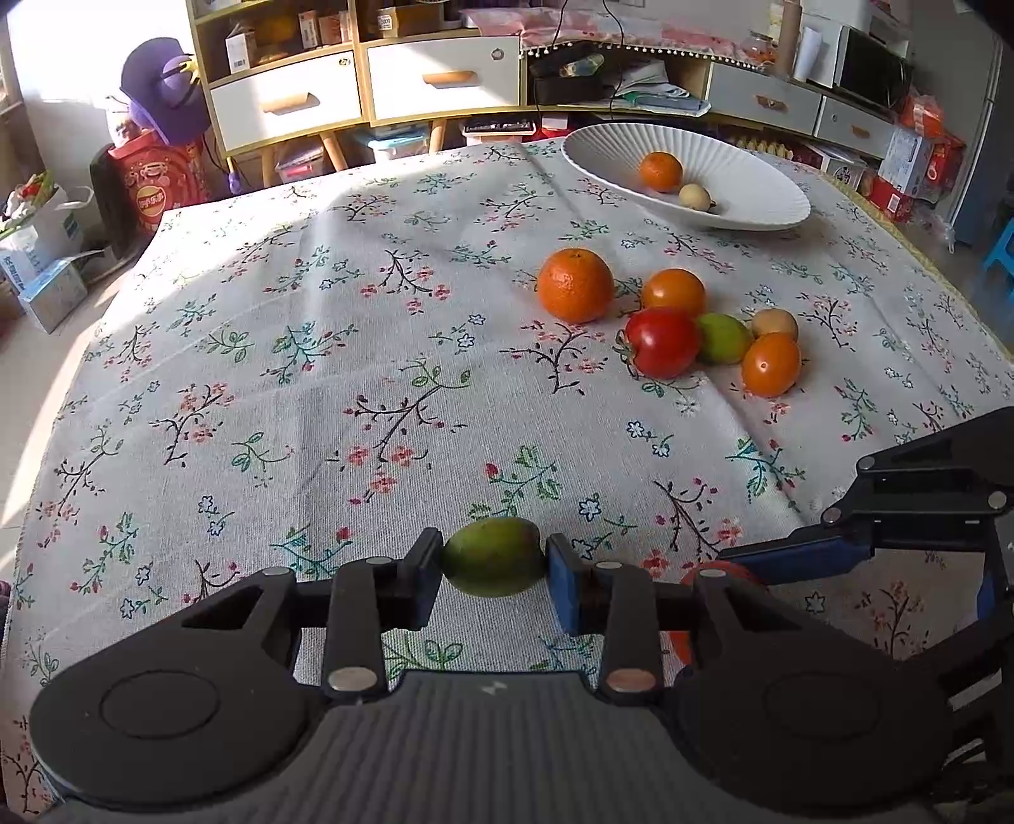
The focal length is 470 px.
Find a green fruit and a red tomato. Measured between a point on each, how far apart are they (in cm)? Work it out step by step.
Green fruit: pixel (494, 556), depth ≈ 14.3 cm
Red tomato: pixel (663, 336), depth ≈ 20.7 cm
Difference across the image ≈ 11.5 cm
Depth difference = 20.7 - 14.3 = 6.4 cm
Straight-line distance = √(difference across the image² + depth difference²) = √(11.5² + 6.4²) = 13.2 cm
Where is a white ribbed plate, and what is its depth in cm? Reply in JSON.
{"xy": [755, 198], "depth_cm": 32.5}
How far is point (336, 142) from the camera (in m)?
0.990
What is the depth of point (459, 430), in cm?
21.0
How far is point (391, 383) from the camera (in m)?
0.225
